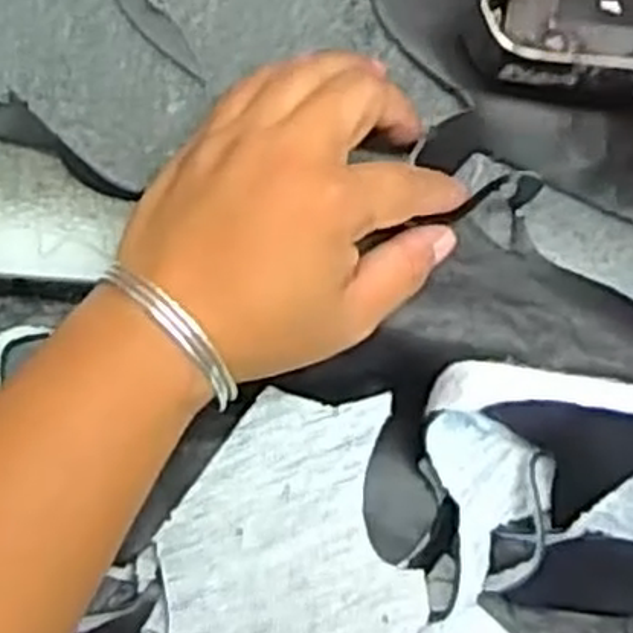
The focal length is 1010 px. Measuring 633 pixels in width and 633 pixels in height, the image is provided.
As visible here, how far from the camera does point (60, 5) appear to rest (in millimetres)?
381

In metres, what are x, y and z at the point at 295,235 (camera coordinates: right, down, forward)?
(-0.007, -0.027, 0.338)

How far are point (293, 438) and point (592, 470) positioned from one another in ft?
0.411

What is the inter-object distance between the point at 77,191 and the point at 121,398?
3.81 inches

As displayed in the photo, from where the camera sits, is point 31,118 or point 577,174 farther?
point 577,174

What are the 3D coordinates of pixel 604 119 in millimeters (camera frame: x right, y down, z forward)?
(117, -81, 424)

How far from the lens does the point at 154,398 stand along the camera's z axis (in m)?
0.330

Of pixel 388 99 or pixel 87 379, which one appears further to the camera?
pixel 388 99

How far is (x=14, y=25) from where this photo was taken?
37.8 centimetres

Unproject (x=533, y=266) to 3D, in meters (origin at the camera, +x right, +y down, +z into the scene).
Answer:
(0.085, -0.020, 0.411)

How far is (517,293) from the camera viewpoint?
406 mm

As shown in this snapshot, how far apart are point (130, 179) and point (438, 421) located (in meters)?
0.155

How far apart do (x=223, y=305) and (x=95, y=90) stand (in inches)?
4.40

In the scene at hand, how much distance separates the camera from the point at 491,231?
1.367 feet

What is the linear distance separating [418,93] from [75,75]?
137 mm

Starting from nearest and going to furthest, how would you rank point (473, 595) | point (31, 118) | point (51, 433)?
point (51, 433) → point (31, 118) → point (473, 595)

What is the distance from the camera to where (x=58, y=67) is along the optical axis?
38.1 cm

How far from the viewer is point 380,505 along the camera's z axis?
409mm

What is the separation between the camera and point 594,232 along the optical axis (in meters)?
0.427

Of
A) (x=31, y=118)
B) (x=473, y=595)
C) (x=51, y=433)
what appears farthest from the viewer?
(x=473, y=595)

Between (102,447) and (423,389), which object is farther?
(423,389)

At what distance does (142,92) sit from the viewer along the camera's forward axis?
388mm
